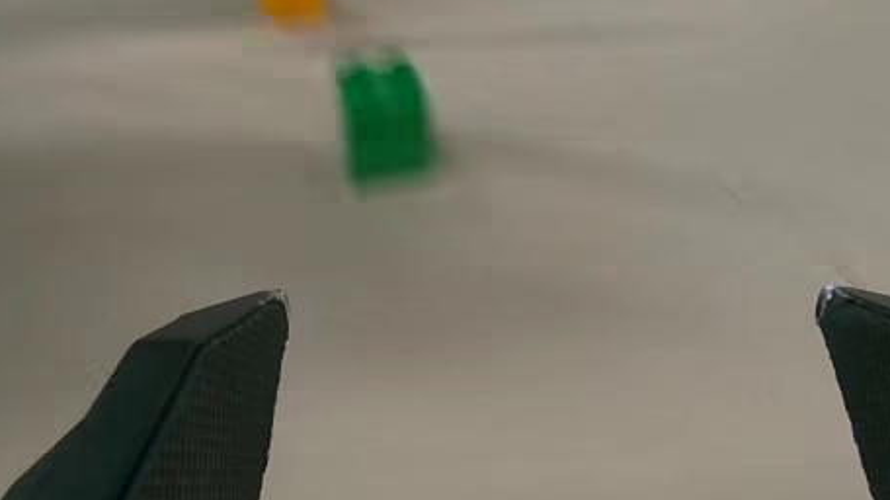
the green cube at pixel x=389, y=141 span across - 3.0 centimetres.
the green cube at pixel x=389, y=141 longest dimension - 4.6 centimetres.
